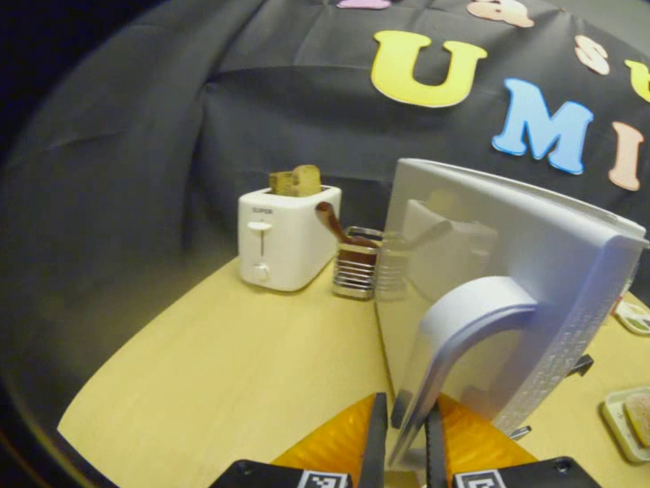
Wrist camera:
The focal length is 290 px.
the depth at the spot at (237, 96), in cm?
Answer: Approximately 75.8 cm.
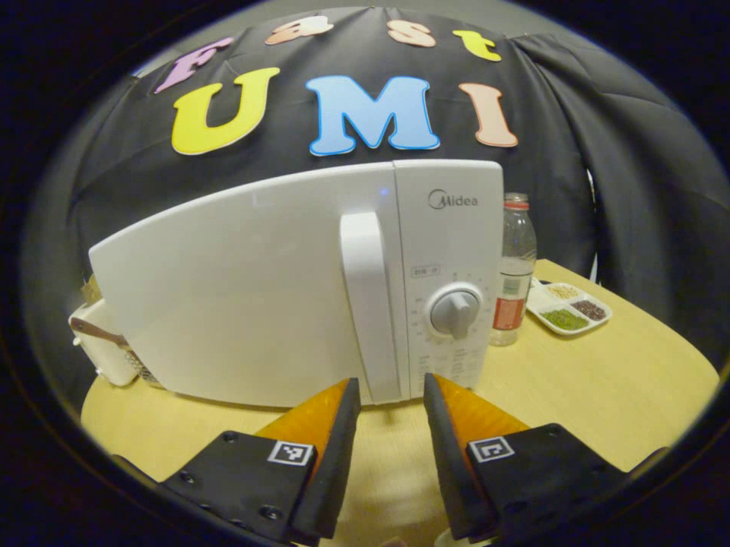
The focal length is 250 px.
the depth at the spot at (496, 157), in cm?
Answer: Approximately 61.2 cm.
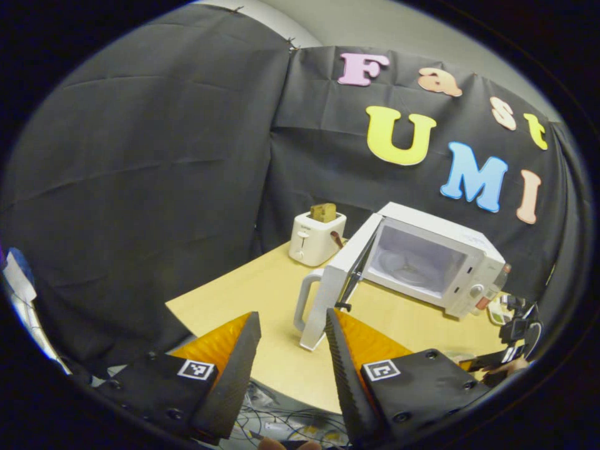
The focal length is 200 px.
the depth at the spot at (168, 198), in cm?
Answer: Approximately 65.3 cm.
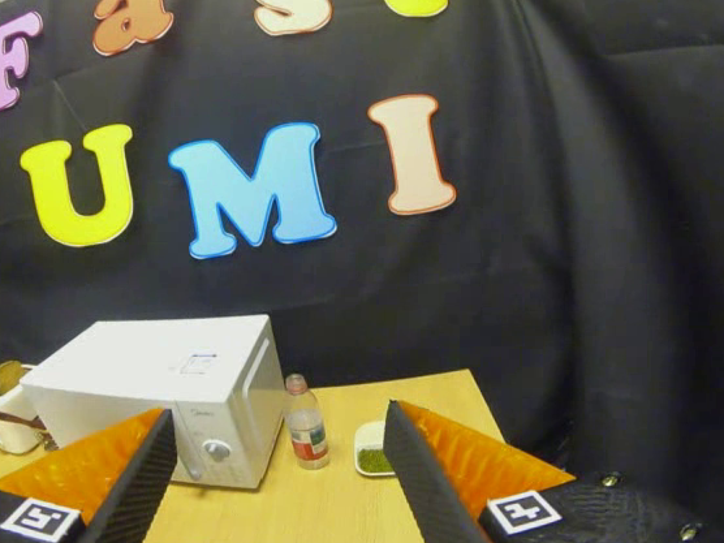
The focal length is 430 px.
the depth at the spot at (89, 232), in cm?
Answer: Approximately 81.3 cm.
